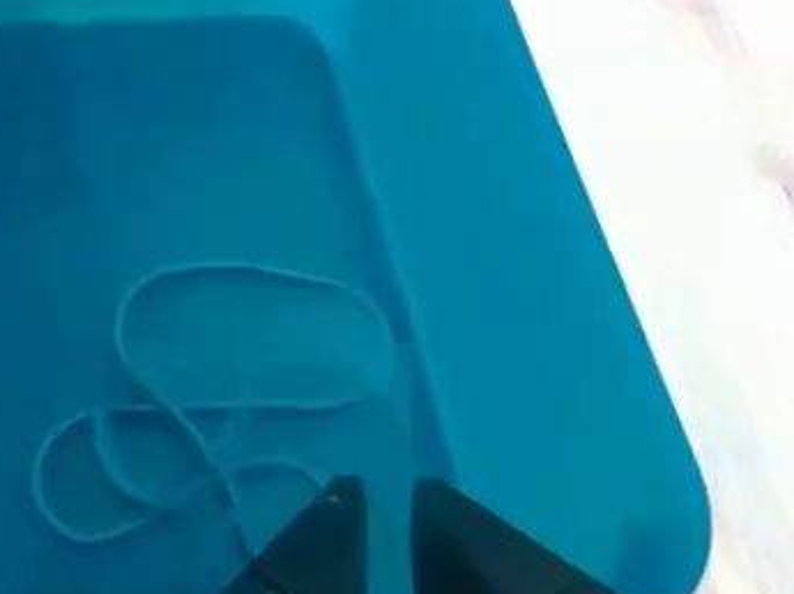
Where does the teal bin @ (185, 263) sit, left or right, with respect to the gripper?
left
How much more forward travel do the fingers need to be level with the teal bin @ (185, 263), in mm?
approximately 83 millimeters
